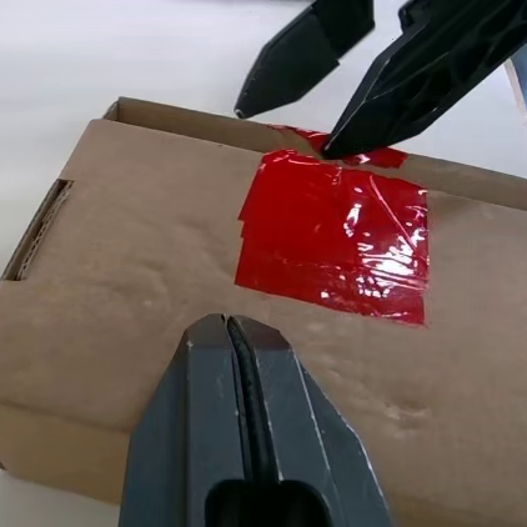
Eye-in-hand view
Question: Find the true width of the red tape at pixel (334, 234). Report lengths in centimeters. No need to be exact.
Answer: Roughly 5cm.

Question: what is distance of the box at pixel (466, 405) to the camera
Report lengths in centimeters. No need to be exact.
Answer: Roughly 10cm.

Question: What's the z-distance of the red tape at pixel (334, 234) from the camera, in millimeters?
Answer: Roughly 124mm.

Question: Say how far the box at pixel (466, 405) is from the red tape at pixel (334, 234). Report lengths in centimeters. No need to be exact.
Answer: Roughly 5cm.

